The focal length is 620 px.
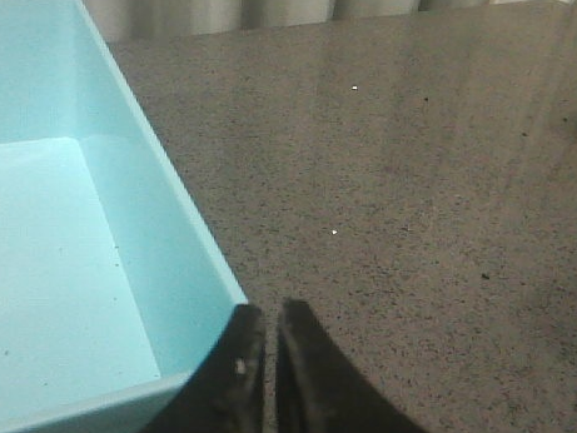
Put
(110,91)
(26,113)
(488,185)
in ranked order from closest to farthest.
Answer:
(110,91) → (26,113) → (488,185)

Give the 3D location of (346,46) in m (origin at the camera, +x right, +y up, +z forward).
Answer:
(0.063, 0.186, 0.674)

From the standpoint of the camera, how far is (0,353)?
279mm

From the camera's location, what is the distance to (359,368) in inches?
12.10

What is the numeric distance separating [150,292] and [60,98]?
0.183 metres

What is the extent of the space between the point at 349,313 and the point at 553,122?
0.349 metres

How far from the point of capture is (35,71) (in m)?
0.382

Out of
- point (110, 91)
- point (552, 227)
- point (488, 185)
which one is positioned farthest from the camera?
point (488, 185)

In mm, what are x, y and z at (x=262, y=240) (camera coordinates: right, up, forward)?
(-16, -15, 378)

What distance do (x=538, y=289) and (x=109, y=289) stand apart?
0.817 feet

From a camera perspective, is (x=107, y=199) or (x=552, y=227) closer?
(x=107, y=199)

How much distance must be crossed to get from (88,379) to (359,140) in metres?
0.302

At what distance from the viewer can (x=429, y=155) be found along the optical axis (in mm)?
496

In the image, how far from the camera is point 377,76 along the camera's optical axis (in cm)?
61.3

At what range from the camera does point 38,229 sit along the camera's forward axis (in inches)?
13.68

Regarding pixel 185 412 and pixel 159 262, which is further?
pixel 159 262

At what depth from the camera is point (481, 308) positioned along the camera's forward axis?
355 millimetres

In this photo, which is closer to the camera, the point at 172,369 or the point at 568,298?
the point at 172,369

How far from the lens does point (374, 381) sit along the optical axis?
0.302 meters

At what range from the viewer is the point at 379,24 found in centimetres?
74.8

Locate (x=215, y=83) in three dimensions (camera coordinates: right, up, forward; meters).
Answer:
(-0.066, 0.121, 0.554)

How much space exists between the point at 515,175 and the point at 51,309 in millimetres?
355

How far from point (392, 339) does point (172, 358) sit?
0.403 ft
